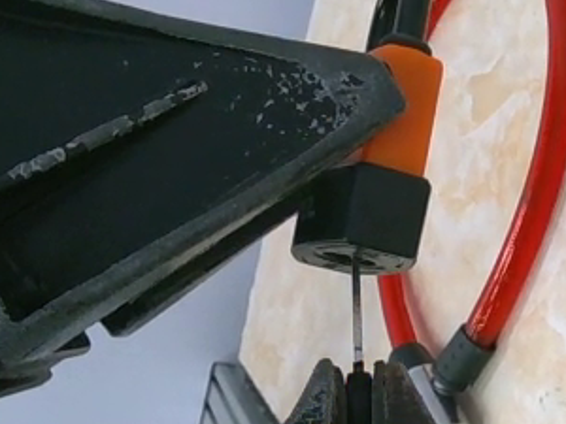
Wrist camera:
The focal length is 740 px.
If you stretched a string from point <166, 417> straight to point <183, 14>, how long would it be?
Best guess: 387 mm.
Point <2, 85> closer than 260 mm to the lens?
yes
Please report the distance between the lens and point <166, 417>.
About 749 mm.
